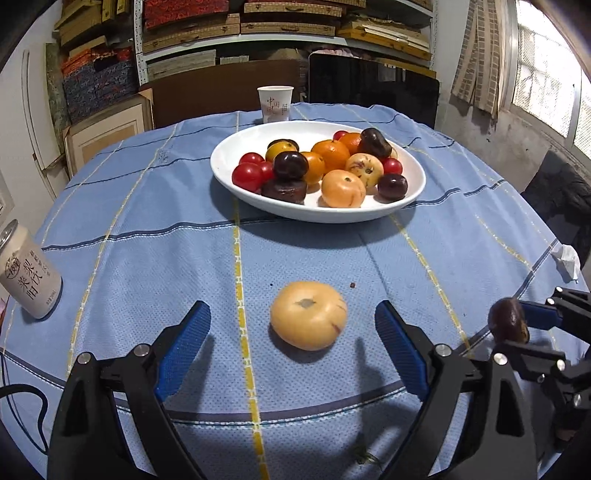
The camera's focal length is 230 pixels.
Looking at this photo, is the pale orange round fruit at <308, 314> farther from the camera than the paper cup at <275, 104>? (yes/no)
no
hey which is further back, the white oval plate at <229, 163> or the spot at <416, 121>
spot at <416, 121>
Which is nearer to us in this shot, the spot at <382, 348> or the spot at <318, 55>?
spot at <382, 348>
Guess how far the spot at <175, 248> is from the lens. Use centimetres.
18.4
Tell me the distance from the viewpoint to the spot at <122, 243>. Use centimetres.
18.6
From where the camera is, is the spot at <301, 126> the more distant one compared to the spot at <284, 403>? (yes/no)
yes
